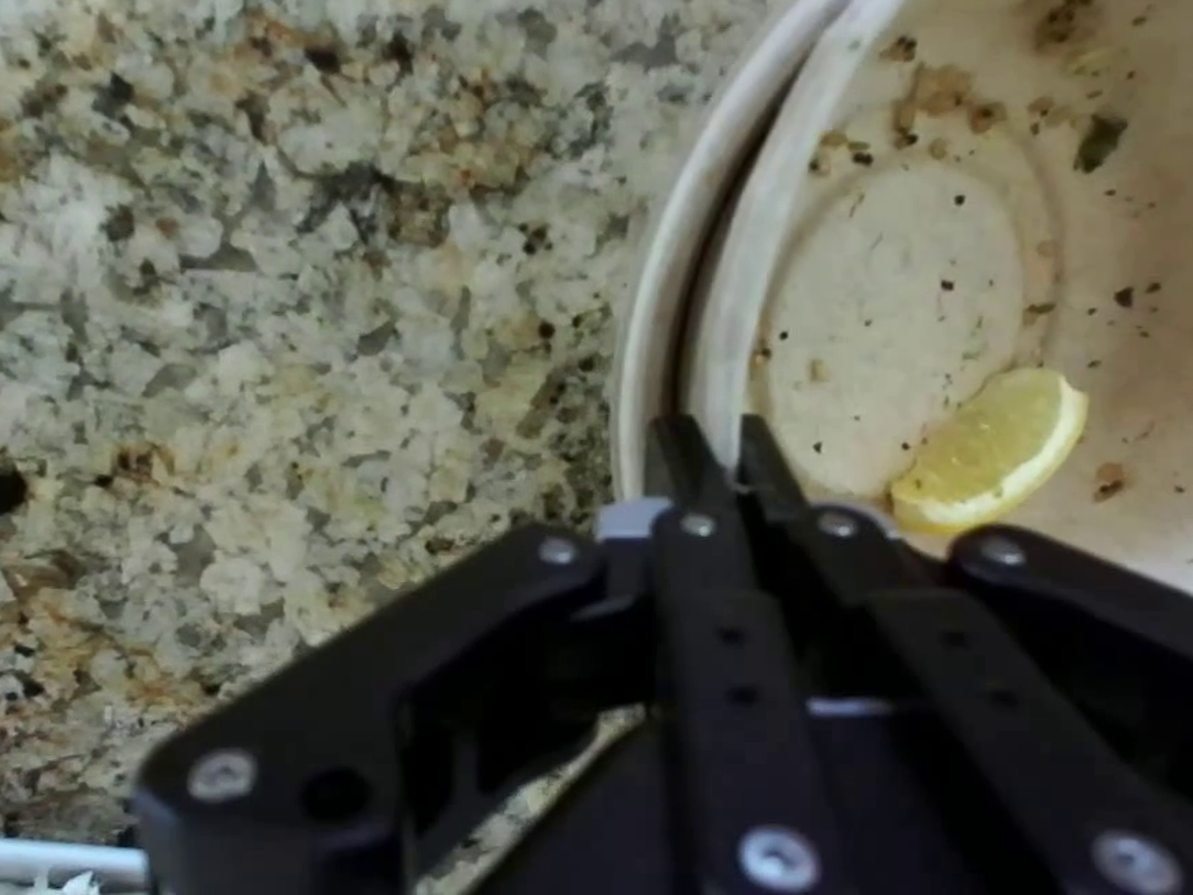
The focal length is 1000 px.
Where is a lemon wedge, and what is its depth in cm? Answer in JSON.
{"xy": [991, 451], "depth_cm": 25.5}
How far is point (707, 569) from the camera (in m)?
0.118
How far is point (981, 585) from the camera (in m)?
0.119
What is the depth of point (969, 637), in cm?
9.8
